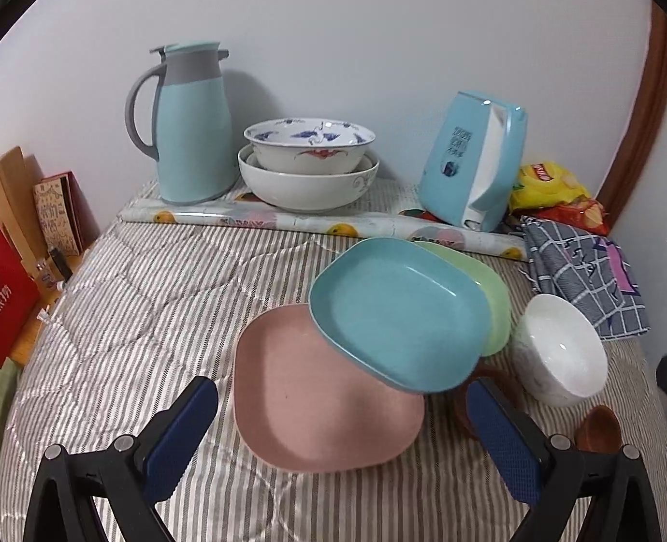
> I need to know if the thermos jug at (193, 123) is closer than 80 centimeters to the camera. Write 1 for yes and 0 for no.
1
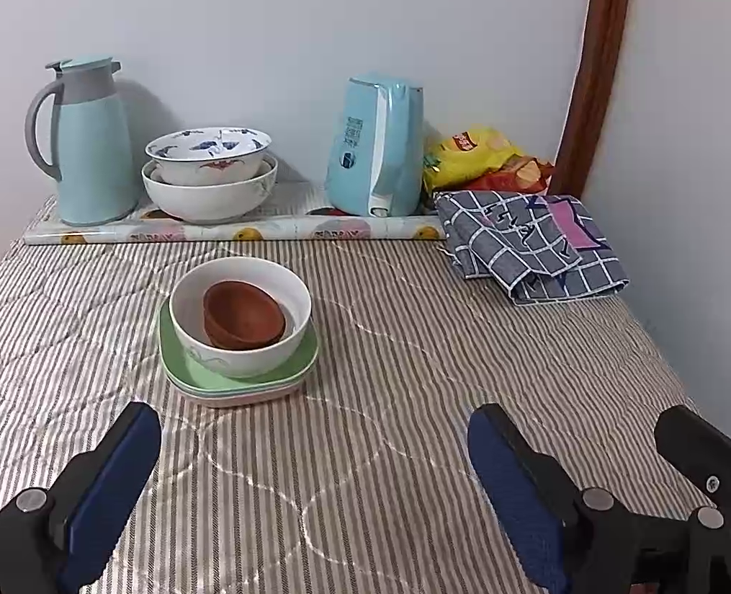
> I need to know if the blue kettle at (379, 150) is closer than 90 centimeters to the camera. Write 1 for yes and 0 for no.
1
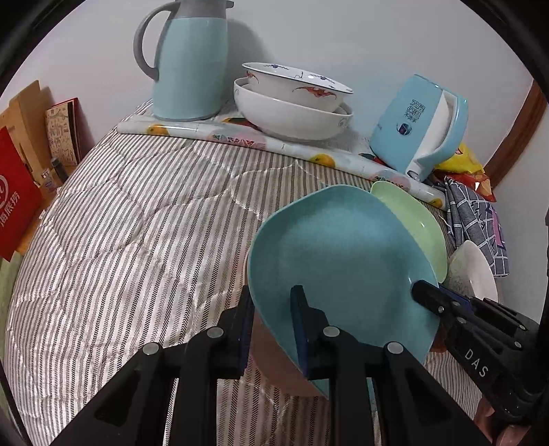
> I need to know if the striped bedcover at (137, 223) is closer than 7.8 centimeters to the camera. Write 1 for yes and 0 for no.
0
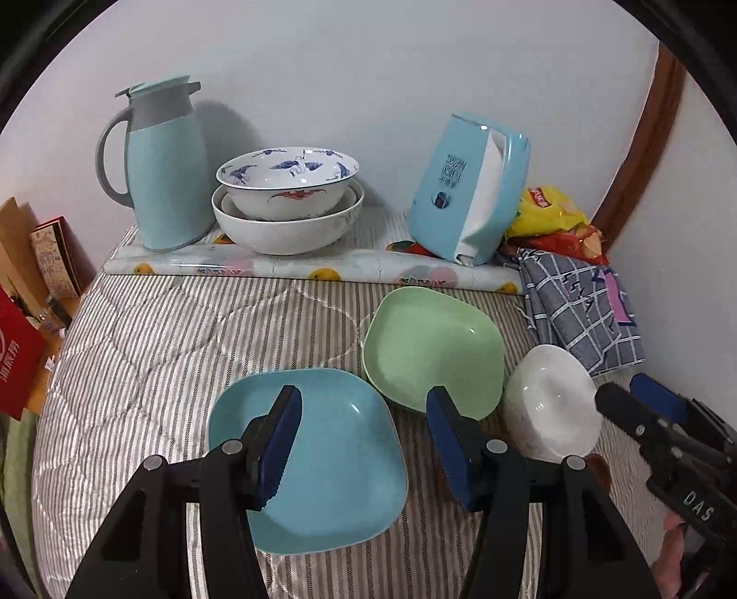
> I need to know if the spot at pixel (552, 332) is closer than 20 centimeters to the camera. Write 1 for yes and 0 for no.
0
